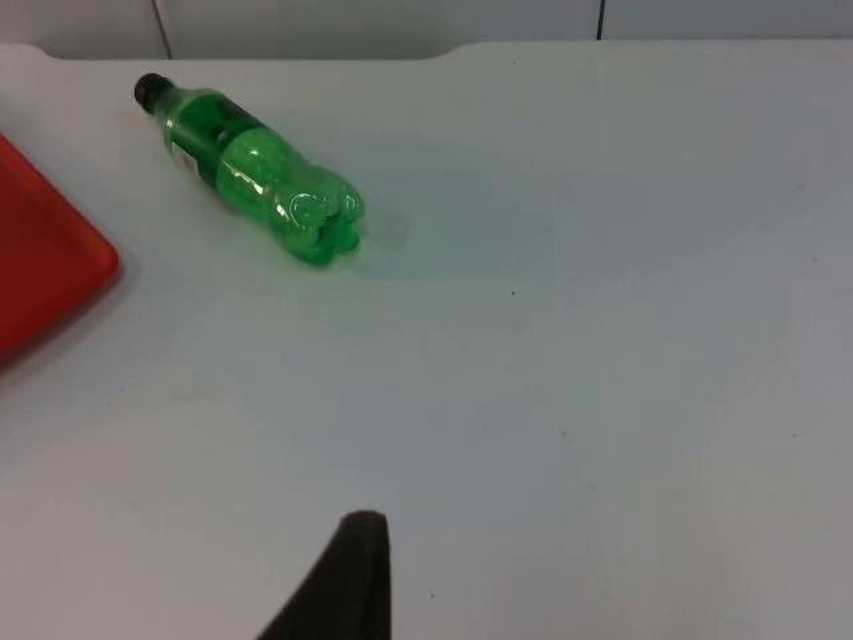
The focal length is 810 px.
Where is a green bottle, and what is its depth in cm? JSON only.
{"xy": [252, 170], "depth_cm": 54.4}
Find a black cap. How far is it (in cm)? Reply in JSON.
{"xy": [149, 90], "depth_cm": 63.5}
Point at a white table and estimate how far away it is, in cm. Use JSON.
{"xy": [600, 332], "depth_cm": 50.8}
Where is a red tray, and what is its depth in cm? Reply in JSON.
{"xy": [41, 262], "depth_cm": 56.8}
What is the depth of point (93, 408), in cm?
48.9
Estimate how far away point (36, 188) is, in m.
0.607
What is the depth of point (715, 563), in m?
0.407
